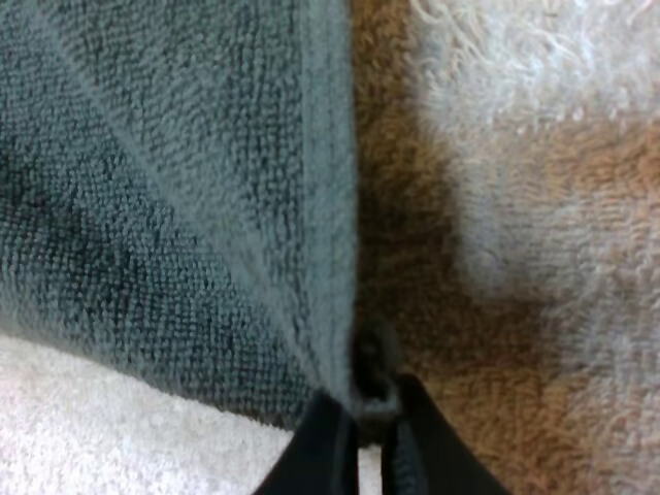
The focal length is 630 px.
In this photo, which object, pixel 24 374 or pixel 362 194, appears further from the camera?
pixel 24 374

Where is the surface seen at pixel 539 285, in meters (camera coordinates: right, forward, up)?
(0.040, 0.125, -0.006)

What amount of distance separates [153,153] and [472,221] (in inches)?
2.78

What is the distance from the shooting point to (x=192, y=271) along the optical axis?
143 millimetres

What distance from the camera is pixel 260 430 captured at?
148mm

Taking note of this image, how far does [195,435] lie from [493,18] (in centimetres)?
12.5

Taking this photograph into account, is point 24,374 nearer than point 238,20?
No

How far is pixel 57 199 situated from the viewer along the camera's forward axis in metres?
0.155

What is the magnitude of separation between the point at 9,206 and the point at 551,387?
13.2 cm

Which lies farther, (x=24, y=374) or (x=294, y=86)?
(x=24, y=374)

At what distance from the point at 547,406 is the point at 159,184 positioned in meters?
0.095

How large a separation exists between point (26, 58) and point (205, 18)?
0.052m

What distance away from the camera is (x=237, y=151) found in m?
0.126

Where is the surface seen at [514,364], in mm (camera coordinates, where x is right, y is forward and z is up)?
(36, 129, -22)

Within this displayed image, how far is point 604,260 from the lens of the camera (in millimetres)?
119

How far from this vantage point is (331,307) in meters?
0.119

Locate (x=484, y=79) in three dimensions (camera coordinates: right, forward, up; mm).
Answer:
(28, 122, 34)

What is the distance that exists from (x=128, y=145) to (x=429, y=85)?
69mm

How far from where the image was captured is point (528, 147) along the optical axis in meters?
0.121

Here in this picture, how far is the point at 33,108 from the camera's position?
0.154 metres

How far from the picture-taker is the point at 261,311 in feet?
0.444
